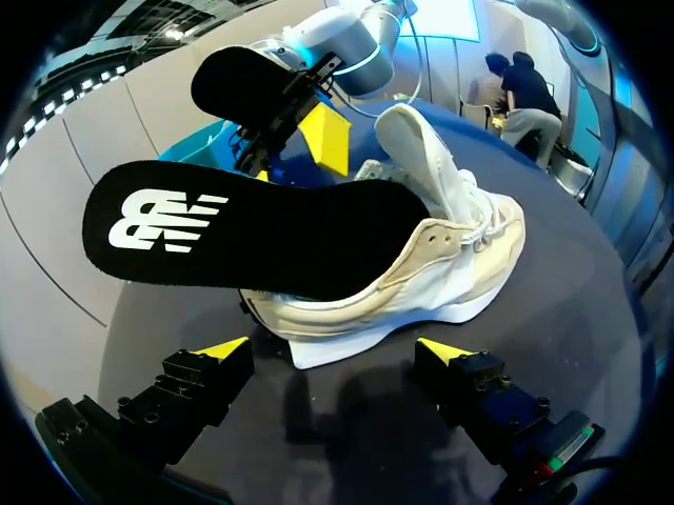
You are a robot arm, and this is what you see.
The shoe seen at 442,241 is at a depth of 12.0 centimetres.
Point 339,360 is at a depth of 18.1 centimetres.
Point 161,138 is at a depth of 152.1 centimetres.
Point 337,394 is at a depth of 16.1 centimetres.
